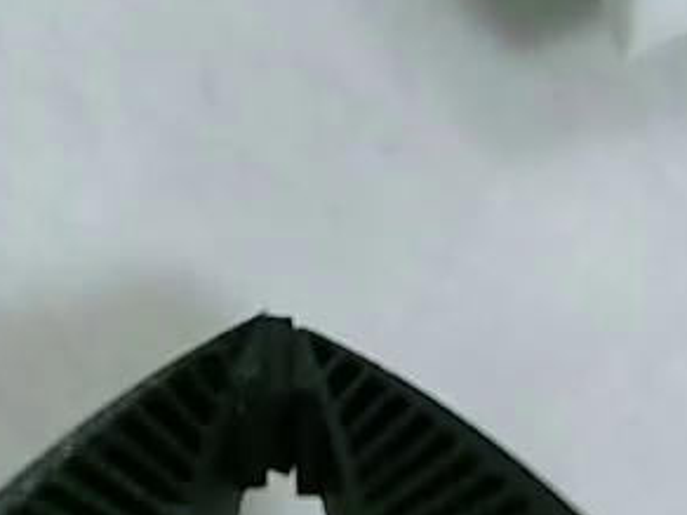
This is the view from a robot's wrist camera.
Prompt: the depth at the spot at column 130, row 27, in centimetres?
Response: 14.3 centimetres

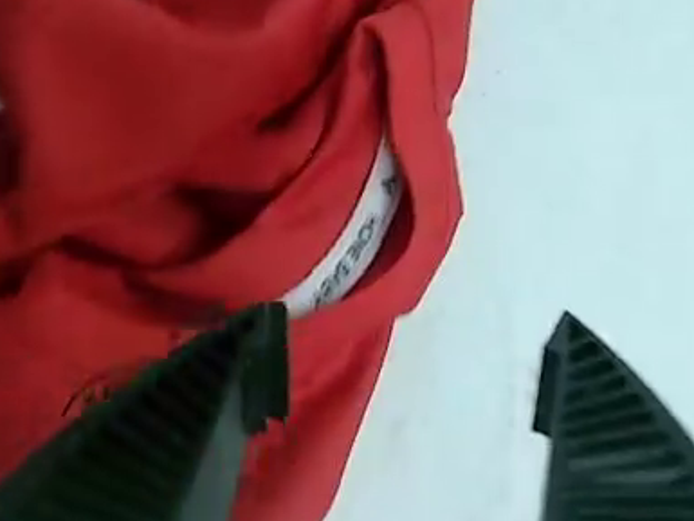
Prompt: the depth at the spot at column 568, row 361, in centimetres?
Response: 11.5 centimetres

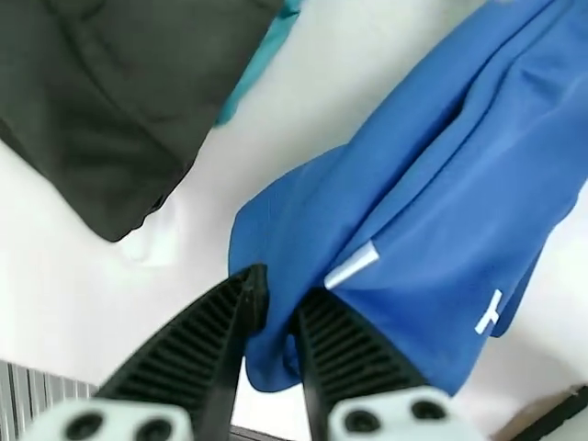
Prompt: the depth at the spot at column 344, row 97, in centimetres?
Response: 20.9 centimetres

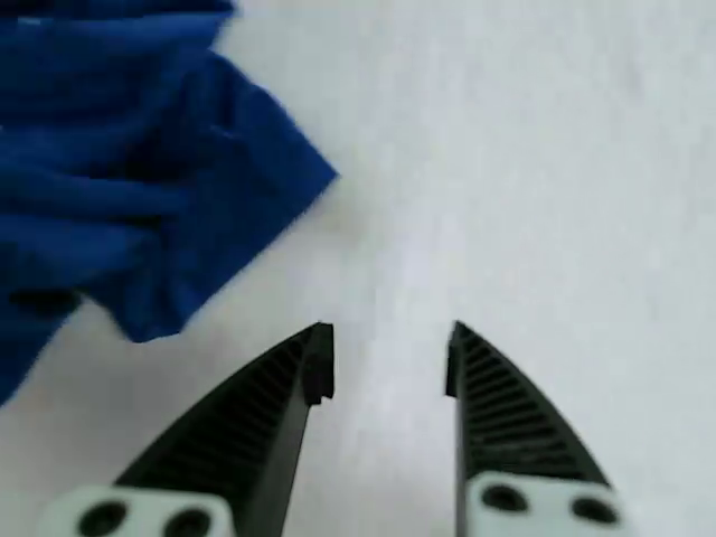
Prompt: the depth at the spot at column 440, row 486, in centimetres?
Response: 17.8 centimetres

